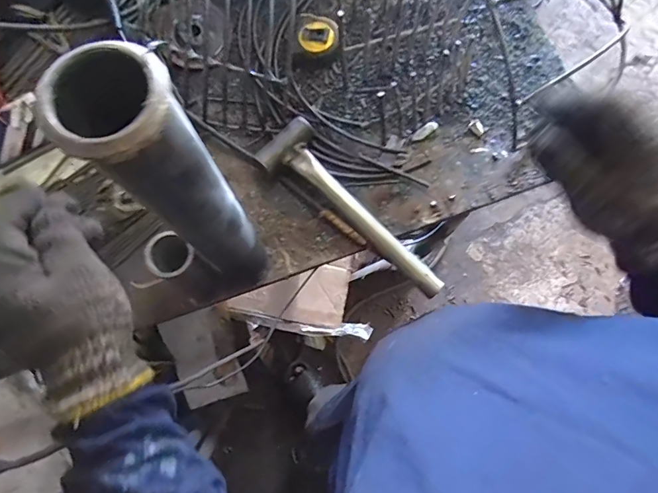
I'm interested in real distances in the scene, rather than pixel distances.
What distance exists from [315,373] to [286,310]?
35.7cm

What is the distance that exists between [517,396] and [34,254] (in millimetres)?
330

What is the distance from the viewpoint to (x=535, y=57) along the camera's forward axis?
20.28 inches

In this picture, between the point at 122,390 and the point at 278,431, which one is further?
the point at 278,431

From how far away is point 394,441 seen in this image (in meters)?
0.266

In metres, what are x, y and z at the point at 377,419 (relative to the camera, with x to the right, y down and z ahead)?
(0.037, 0.130, 0.312)

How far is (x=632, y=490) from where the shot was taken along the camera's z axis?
0.173 metres

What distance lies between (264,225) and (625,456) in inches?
14.82

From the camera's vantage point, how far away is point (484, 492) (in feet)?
0.641

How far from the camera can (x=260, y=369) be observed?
47.21 inches

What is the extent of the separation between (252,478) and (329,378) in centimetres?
36.5

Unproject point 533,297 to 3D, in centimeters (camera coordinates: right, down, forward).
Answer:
(66.0, 16.3, 133.9)

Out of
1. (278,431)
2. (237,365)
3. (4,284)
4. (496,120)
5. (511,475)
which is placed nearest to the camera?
(511,475)

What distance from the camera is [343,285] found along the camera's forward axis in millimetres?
1091

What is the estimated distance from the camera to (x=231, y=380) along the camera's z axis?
3.278 ft

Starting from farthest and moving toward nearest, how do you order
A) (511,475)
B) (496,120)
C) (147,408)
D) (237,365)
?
(237,365)
(496,120)
(147,408)
(511,475)

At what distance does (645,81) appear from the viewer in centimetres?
151.5

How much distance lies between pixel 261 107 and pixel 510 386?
1.322 feet

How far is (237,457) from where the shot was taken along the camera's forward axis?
49.48 inches

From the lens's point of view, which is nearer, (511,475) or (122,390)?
(511,475)

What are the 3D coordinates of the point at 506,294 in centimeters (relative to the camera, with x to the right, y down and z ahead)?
(57.8, 15.6, 135.3)

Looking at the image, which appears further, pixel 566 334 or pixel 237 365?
pixel 237 365

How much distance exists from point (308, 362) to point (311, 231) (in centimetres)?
89.8
